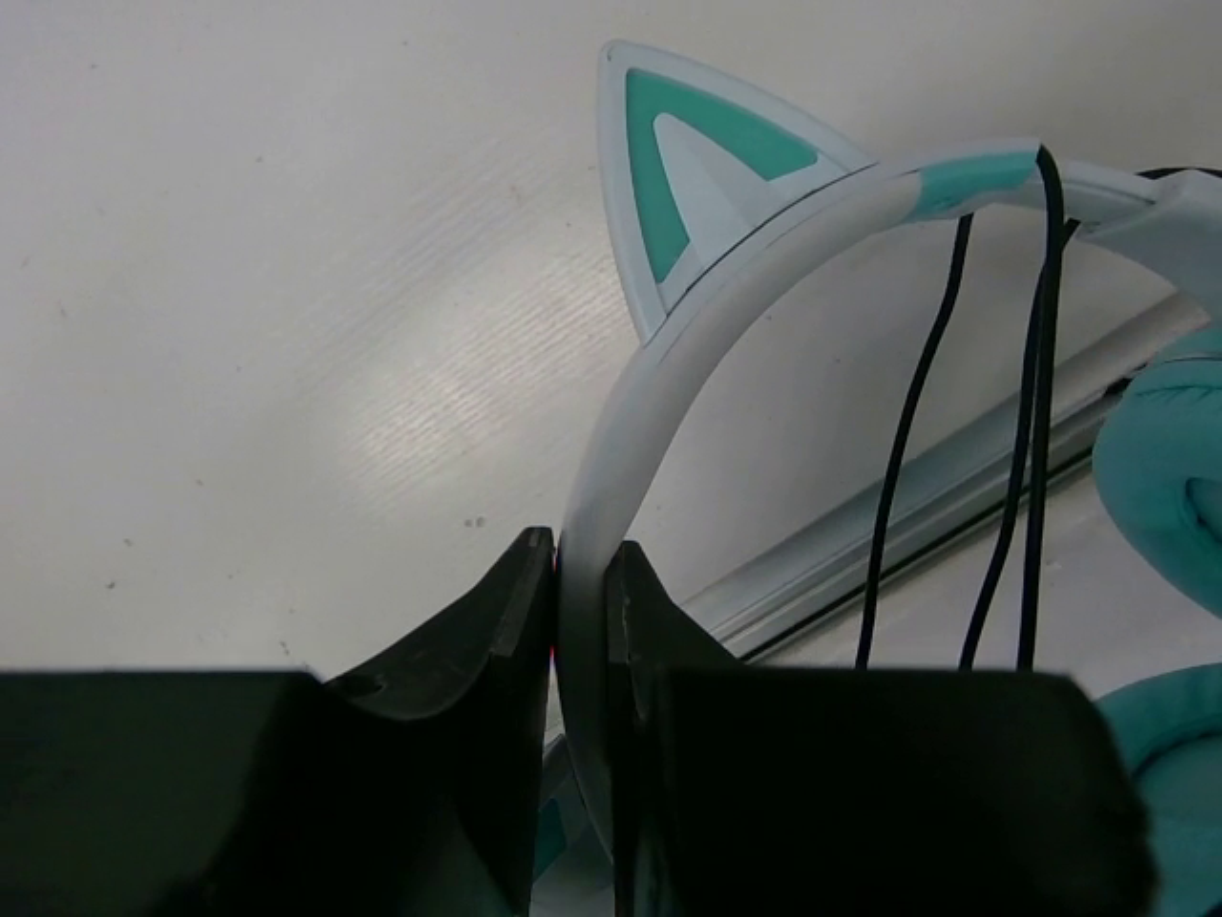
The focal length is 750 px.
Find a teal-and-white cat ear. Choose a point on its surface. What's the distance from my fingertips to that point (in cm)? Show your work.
Where the fingertips would meet: at (580, 549), depth ≈ 14.9 cm
Teal-and-white cat ear: at (707, 153), depth ≈ 13.0 cm
Forward = object depth - fingertip depth = 13.0 - 14.9 = -1.9 cm
Right of the fingertips ≈ 2.3 cm
Down from the fingertips ≈ -7.1 cm
Total distance = √(forward² + right² + down²) = √((-1.9)² + 2.3² + (-7.1)²) = 7.7 cm
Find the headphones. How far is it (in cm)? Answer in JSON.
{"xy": [732, 191], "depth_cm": 13.0}
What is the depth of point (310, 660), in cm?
36.1
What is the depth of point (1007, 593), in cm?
31.5
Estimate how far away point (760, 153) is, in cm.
13.0
